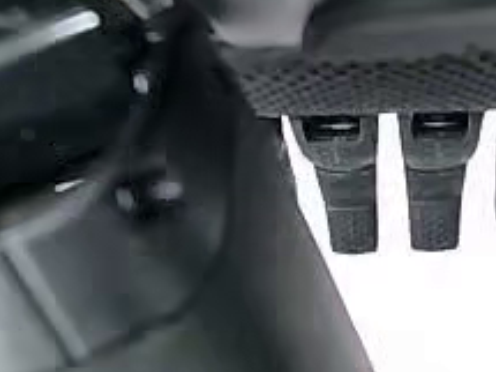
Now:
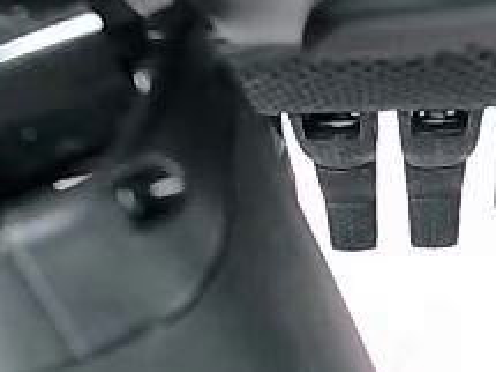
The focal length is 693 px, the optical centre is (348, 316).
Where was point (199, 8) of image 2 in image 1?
on the gripper
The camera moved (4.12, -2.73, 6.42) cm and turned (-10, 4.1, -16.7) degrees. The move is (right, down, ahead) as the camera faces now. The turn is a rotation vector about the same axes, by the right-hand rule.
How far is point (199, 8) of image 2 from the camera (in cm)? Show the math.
In image 1: it moves with the camera, so can't triangulate
Depth ≈ 5.7 cm
